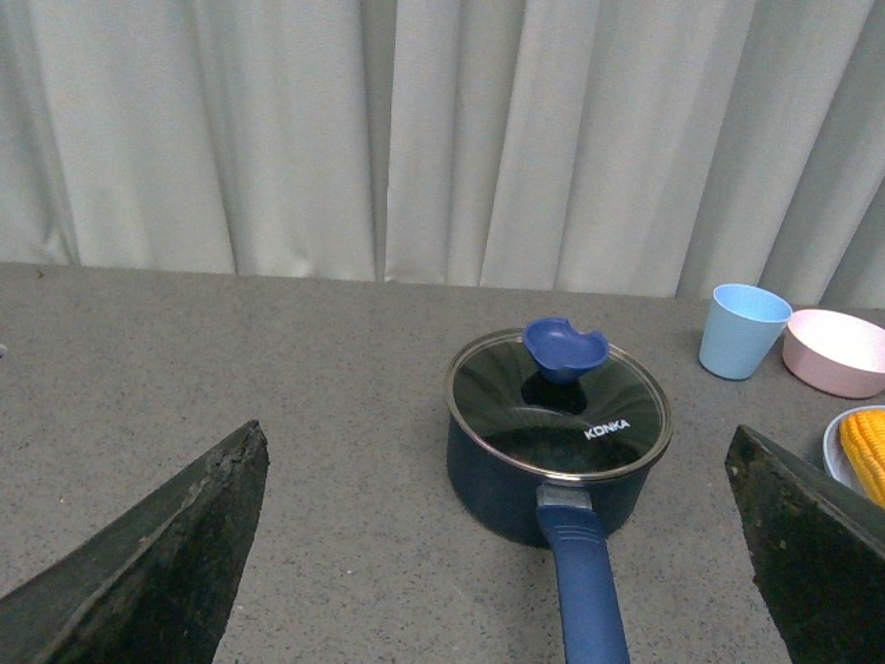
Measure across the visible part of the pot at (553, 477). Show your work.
Actual size ≈ 13.4 cm
Edges: (455, 491), (639, 491)
Size in the image = 639 - 455 = 184 px
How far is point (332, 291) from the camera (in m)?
0.706
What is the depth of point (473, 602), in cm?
36.8
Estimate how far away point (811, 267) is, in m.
0.728
